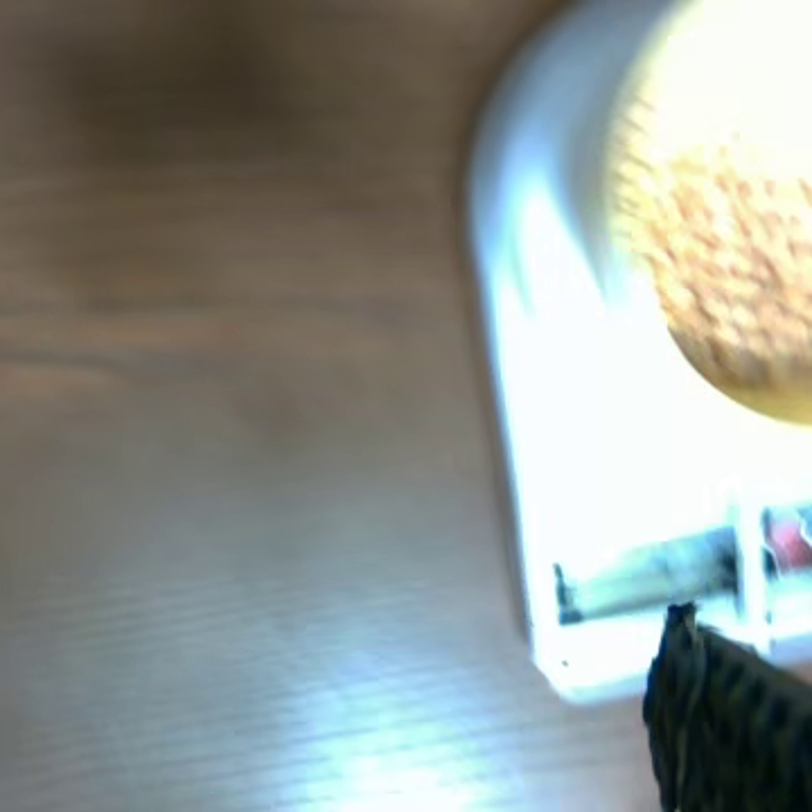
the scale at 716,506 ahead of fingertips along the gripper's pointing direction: 13.2 centimeters
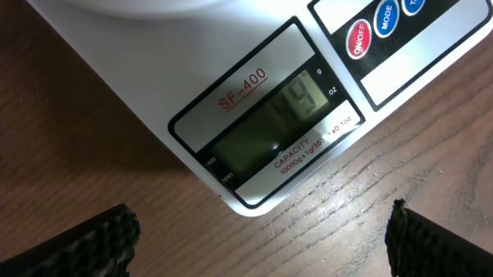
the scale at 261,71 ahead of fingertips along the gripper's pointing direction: 3.5 centimeters
